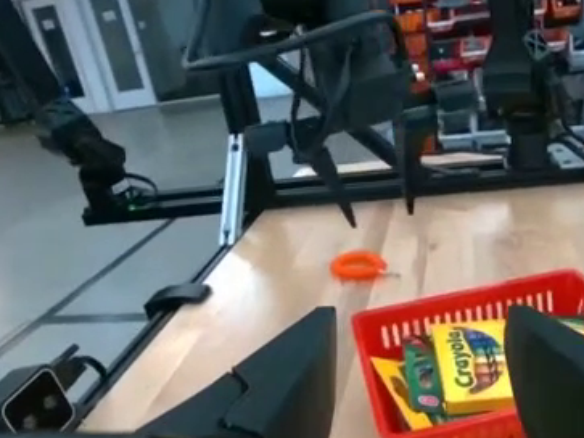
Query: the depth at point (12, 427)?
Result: About 334 mm.
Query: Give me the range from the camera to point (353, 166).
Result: About 813 mm.
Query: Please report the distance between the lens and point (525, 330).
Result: About 88 mm.
